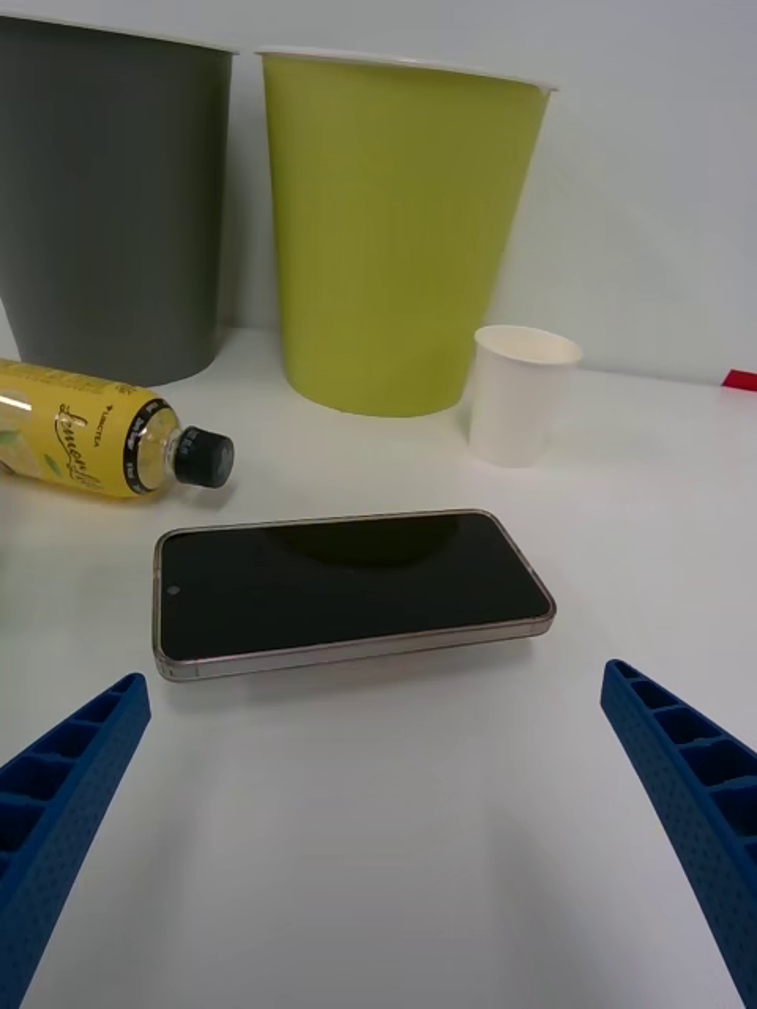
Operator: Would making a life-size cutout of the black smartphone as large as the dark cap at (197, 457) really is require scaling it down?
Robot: yes
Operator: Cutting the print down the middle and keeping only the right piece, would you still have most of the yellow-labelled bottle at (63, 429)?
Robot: no
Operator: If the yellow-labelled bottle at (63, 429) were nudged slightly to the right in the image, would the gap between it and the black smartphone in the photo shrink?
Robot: yes
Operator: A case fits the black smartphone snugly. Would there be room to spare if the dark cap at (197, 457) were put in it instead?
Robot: yes
